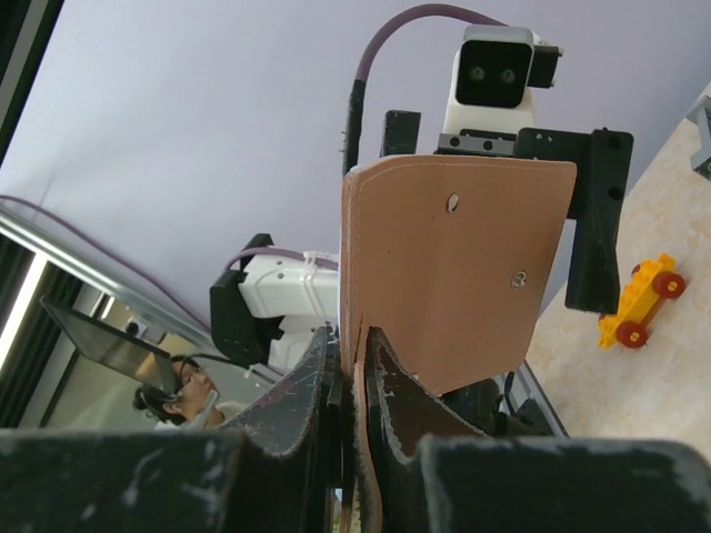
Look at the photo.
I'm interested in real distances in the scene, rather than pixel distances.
- Q: distance between the point at (668, 297) and the point at (129, 44)?
- 84.8 centimetres
- i need the depth for the point at (119, 157)
- 82.9 centimetres
- what depth is the point at (44, 220) at
- 86.9 centimetres
- What's the range from the camera to the point at (661, 271)?
- 49.3 centimetres
- Less than 40 centimetres from the camera: is that where the point at (54, 234) is?
- no
- If I'm looking through this camera, how far away is the point at (129, 44)?
- 78.2 centimetres
